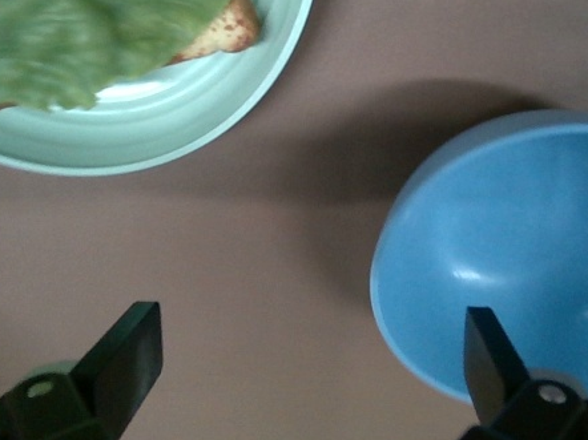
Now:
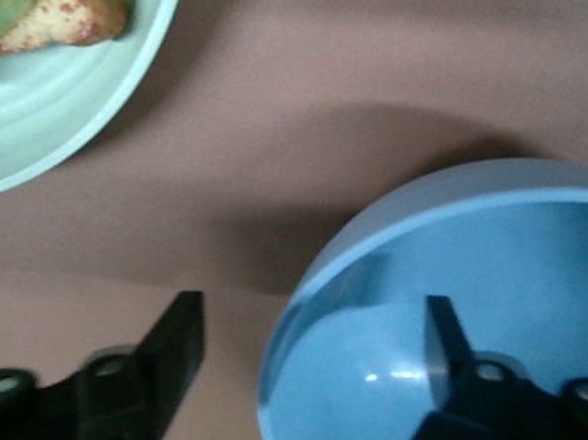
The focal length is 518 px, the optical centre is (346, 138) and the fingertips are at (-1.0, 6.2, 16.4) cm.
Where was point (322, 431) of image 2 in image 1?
[416, 314]
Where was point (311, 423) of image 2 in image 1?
[409, 309]
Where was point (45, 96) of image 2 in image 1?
[198, 88]
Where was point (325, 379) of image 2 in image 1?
[416, 278]
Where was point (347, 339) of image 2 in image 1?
[428, 248]
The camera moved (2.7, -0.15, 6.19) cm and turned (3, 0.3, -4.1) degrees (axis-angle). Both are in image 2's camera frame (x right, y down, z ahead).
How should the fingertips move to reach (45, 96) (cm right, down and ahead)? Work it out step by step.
Match in image 1: (198, 88)
Lens distortion: small
Without the rotation = (198, 88) rotated by (-3, -0.3, 4.1) degrees = (199, 105)
Shift in x = 199 - 45 = 154 px
Pixels from centre = 199 - 346 = -147 px
Depth = (focal length * move right - pixels from centre * move ahead) / shift = (518 * 2.7 - (-147) * 6.19) / 154 = (1398.6 - (-909.93)) / 154 = 2308.53 / 154 = 15.0 cm
Right of the camera = (x - centre x) * depth / focal length = (45 - 346) * 15.0 / 518 = -8.7 cm
Down from the camera = (y - centre y) * depth / focal length = (96 - 138) * 15.0 / 518 = -1.2 cm
From the fingertips = (right, down, depth) - fingertips = (-8.7, -1.2, 15.0) - (-1.0, 6.2, 16.4) = (-7.7, -7.4, -1.4) cm
Would closing now pinch that exact spot? no
